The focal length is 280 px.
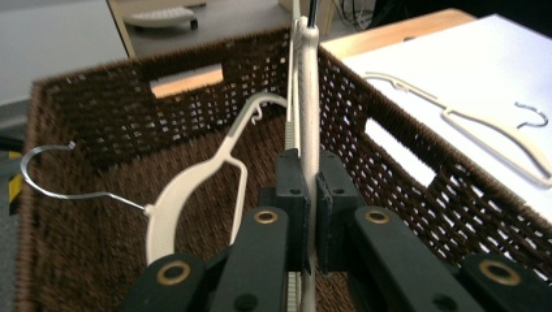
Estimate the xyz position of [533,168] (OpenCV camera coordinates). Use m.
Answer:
(0.328, 0.016, 0.358)

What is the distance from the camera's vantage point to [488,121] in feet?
1.338

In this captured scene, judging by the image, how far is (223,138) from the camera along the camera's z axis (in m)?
0.352

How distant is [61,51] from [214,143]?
115.9cm

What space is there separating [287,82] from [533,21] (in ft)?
3.857

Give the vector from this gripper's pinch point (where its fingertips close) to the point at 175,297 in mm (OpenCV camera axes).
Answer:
(-28, 18, -62)

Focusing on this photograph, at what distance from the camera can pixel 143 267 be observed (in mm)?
249

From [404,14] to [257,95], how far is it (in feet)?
4.984

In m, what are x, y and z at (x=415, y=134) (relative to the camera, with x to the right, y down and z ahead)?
(0.108, -0.017, 0.218)

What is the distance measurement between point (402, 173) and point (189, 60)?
9.13 inches

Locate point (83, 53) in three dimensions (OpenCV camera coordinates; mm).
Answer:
(-795, -423, 1158)

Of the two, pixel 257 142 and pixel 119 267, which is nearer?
pixel 119 267

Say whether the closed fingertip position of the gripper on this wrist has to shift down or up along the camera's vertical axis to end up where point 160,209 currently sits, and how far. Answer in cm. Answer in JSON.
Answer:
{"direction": "down", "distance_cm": 3.1}

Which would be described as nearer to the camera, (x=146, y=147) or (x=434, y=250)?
(x=434, y=250)

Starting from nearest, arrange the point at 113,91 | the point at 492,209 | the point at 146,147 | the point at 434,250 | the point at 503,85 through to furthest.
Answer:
the point at 492,209 → the point at 434,250 → the point at 113,91 → the point at 146,147 → the point at 503,85

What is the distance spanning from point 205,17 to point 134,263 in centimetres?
197.7

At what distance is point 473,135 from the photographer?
0.389m

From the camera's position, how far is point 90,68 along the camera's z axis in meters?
0.250

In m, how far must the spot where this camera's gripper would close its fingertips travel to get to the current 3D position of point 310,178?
0.024

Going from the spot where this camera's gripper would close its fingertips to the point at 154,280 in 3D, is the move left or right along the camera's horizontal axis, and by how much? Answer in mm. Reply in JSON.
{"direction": "left", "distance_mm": 33}

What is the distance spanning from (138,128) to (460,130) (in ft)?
1.379

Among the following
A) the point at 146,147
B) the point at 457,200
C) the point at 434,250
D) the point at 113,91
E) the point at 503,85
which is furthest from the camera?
the point at 503,85

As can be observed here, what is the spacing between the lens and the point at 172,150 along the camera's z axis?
33.6 cm

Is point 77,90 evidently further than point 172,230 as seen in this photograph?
Yes

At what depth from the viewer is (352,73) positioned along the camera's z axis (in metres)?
0.260

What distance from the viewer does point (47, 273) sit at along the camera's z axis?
151 mm

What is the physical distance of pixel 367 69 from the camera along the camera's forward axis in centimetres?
48.8
